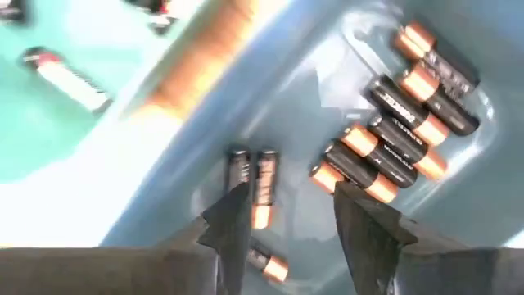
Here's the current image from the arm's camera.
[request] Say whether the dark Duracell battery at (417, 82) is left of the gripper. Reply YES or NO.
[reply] NO.
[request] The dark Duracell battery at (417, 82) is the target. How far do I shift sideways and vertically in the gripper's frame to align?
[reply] 0.065 m to the right; 0.041 m up.
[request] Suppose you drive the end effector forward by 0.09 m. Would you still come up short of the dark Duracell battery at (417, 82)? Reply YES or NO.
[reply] NO.
